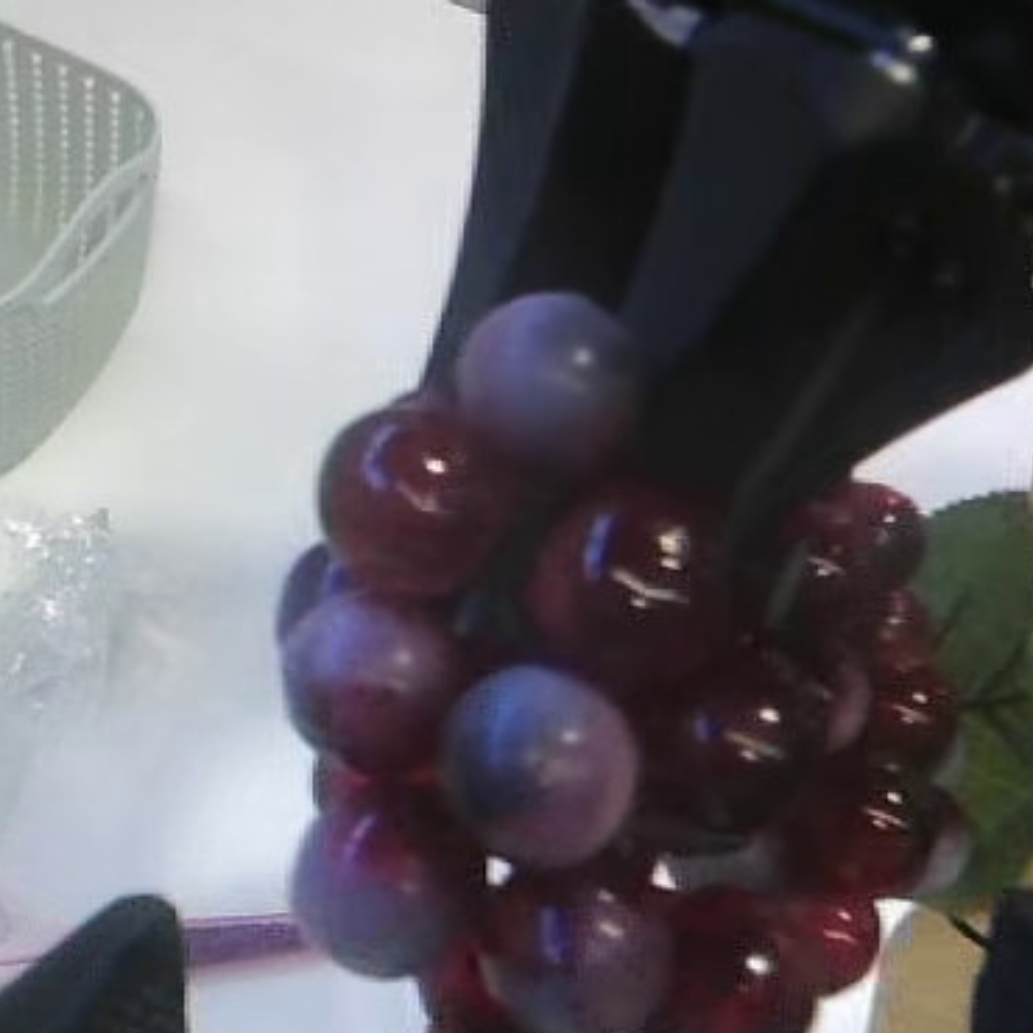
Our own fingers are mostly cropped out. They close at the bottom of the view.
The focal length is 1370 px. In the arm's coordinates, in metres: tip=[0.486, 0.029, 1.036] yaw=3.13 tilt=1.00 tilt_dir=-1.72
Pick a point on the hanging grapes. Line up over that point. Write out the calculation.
Hanging grapes: pixel (556, 785)
Spot straight below the gripper: (574, 1002)
Offset right in the picture ≈ -0.005 m
Offset up in the picture ≈ 0.012 m
Picture right, in the arm's axes = (cos(yaw), sin(yaw)) = (cos(3.13), sin(3.13)) = (-1.000, 0.012)
Picture up, in the arm's axes = (-sin(yaw), cos(yaw)) = (-0.012, -1.000)
Move = offset right × picture right + offset up × picture up = -0.005 × (-1.000, 0.012) + 0.012 × (-0.012, -1.000) = (0.005, -0.012) m
New position = tip + move = (0.486, 0.029) + (0.005, -0.012) = (0.491, 0.017) m
Length of the move = √(0.005² + (-0.012)²) = 0.013 m
Lined up before the move (within 0.02 m)? 0.013 < 0.02, so yes
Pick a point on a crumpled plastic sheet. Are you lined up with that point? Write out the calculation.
Crumpled plastic sheet: pixel (57, 573)
Spot straight below the gripper: (574, 1002)
Offset right in the picture ≈ -0.119 m
Offset up in the picture ≈ 0.240 m
Picture right, in the arm's axes = (cos(yaw), sin(yaw)) = (cos(3.13), sin(3.13)) = (-1.000, 0.012)
Picture up, in the arm's axes = (-sin(yaw), cos(yaw)) = (-0.012, -1.000)
Move = offset right × picture right + offset up × picture up = -0.119 × (-1.000, 0.012) + 0.240 × (-0.012, -1.000) = (0.116, -0.241) m
New position = tip + move = (0.486, 0.029) + (0.116, -0.241) = (0.602, -0.212) m
Length of the move = √(0.116² + (-0.241)²) = 0.267 m
Lined up (within 0.02 m)? 0.267 ≥ 0.02, so no
